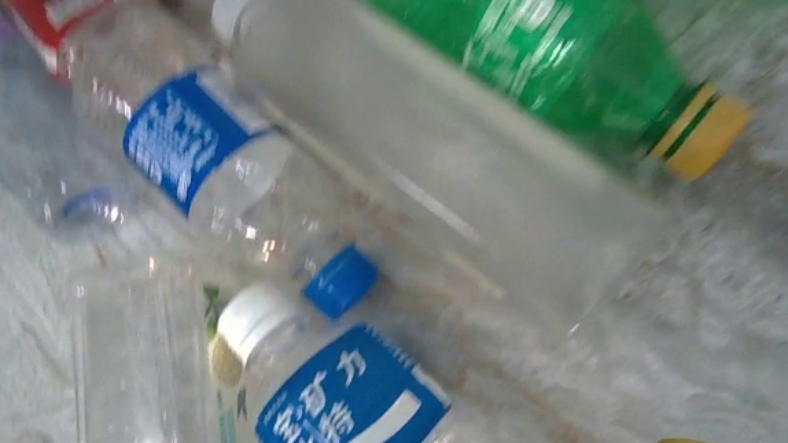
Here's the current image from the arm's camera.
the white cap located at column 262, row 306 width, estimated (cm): 3
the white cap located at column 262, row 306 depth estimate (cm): 21
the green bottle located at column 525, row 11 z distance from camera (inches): 7
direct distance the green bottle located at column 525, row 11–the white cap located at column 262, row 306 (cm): 14
